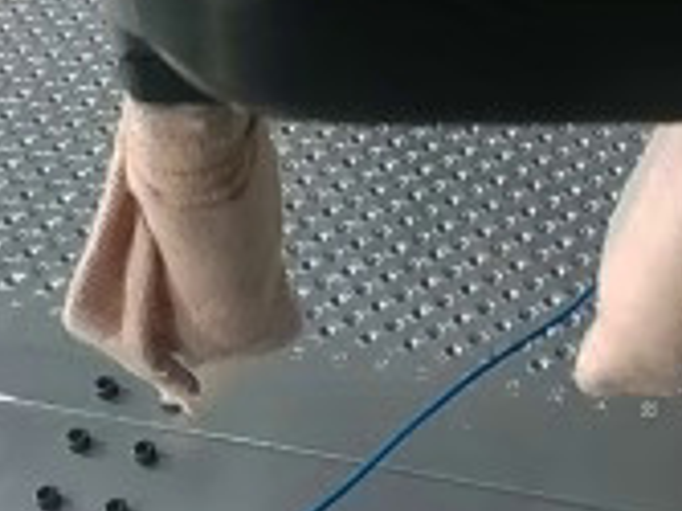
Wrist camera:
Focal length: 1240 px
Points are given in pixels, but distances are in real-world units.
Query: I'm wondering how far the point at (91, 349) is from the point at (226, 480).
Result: 101 mm
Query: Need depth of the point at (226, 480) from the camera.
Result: 521 mm
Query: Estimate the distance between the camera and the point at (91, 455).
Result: 534 mm
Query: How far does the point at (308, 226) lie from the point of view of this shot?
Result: 630 mm
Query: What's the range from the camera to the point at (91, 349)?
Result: 577 mm
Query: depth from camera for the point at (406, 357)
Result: 566 mm
